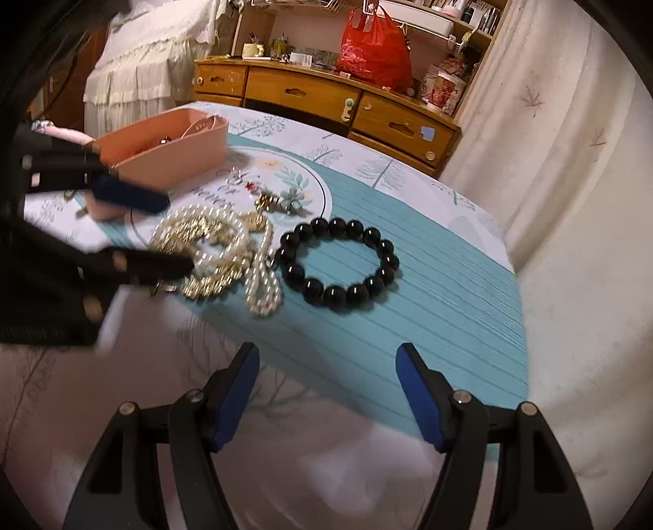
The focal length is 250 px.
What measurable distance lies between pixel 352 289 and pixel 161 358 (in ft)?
0.411

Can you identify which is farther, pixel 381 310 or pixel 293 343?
pixel 381 310

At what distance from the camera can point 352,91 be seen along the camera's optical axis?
669mm

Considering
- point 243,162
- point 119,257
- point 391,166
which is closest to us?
point 119,257

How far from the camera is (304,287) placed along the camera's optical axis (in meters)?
0.157

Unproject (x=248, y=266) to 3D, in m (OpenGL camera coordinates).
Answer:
(-0.053, 0.010, -0.162)

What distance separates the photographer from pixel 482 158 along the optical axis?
1.332 ft

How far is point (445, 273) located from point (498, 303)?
0.073 metres

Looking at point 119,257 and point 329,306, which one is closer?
point 119,257

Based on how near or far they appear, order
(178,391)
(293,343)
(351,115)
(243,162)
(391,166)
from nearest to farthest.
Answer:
(178,391) → (293,343) → (243,162) → (391,166) → (351,115)

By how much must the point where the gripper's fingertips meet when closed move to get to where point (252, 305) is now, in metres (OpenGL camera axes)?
(-0.047, 0.022, -0.018)

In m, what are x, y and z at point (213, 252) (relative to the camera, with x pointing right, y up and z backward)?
(-0.082, 0.021, -0.166)

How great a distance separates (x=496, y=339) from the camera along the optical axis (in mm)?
182

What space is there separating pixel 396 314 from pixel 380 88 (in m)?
0.935

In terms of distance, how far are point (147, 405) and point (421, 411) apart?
13.2 centimetres

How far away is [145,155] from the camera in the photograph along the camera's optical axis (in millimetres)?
151

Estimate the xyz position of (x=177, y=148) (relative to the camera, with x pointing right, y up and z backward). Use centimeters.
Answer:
(-13.9, 12.3, -17.7)

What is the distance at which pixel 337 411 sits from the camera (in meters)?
0.122

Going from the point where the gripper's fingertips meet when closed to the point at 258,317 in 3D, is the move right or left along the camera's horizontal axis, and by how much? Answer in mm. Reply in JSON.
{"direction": "left", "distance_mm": 43}

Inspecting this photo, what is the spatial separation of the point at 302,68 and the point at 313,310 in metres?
0.932

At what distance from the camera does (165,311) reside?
0.424ft

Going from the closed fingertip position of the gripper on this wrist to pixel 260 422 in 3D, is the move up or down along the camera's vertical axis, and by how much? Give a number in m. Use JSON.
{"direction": "down", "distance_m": 0.035}

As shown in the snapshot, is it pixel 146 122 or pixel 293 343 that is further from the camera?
pixel 146 122

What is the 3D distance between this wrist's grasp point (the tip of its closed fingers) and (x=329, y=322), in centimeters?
2.8

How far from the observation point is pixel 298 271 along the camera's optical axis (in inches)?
6.30

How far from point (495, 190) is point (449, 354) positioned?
1.426ft

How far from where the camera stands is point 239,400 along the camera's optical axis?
8.5 centimetres
